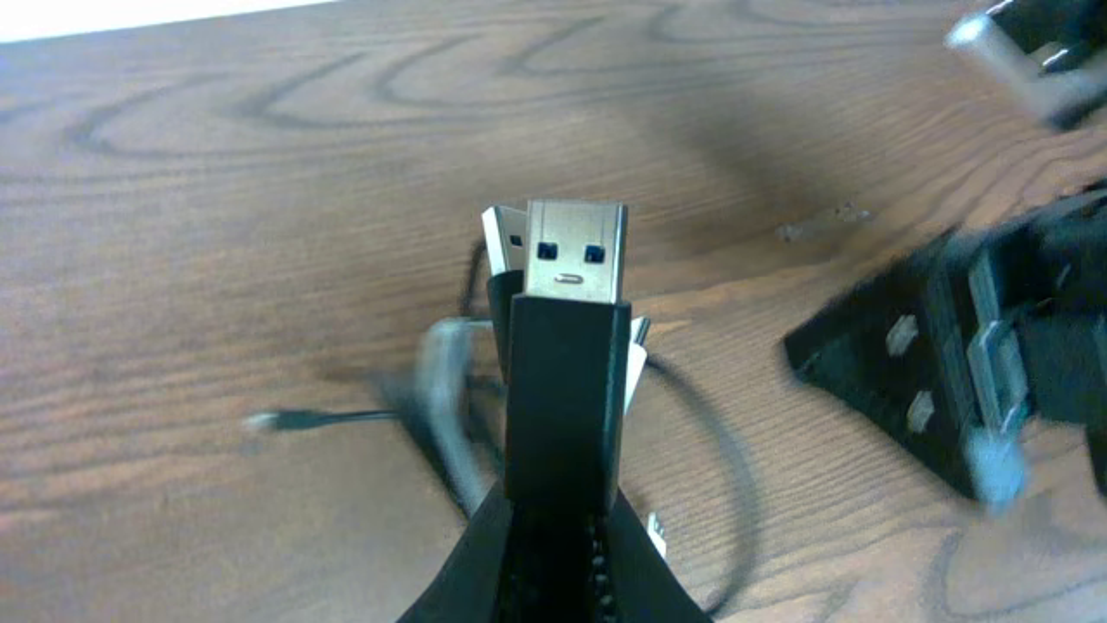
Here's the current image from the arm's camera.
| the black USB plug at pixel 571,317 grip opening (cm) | 1.7 |
